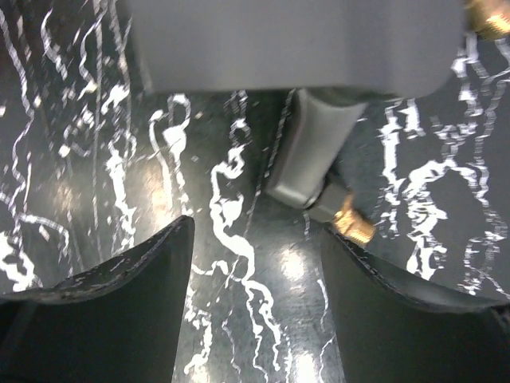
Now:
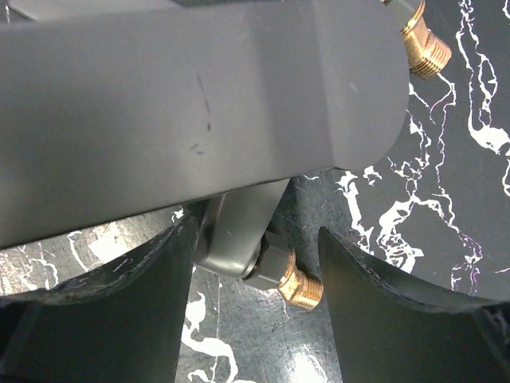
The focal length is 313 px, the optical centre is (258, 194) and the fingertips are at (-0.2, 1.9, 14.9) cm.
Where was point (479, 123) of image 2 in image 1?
out of view
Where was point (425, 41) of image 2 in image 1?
[494, 5]
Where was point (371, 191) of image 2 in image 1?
[410, 145]
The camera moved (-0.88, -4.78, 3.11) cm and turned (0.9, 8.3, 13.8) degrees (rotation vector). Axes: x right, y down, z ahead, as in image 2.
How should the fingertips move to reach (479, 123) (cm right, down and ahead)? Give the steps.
Match in image 1: out of view, so can't triangulate
Depth by eye ≈ 19.6 cm
Right of the camera ≈ 14.0 cm
Down from the camera ≈ -4.5 cm
From the fingertips = (right, down, depth) − fingertips = (14.0, -4.5, 19.6) − (-0.2, 1.9, 14.9) = (14.2, -6.4, 4.7) cm
Between the fingers? no
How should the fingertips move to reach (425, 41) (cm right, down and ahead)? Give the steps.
Match in image 1: (494, 5)
Lens distortion: small
Corrected for the turn = (494, 5) rotated by (-0.9, -8.3, -13.8) degrees = (383, -15)
Disparity in y = -15 − 41 = -56 px
Pixels from centre = -15 − 194 = -209 px
Depth = (focal length × move down − pixels from centre × move ahead) ÷ disparity = (313 × (-4.78) − (-209) × 3.11) ÷ (-56) = (-1496.14 − (-649.99)) ÷ (-56) = -846.15 ÷ (-56) = 15.1 cm
Right of the camera ≈ 8.2 cm
Down from the camera ≈ -7.5 cm
From the fingertips = (right, down, depth) − fingertips = (8.2, -7.5, 15.1) − (-0.2, 1.9, 14.9) = (8.4, -9.4, 0.2) cm
Between the fingers? no
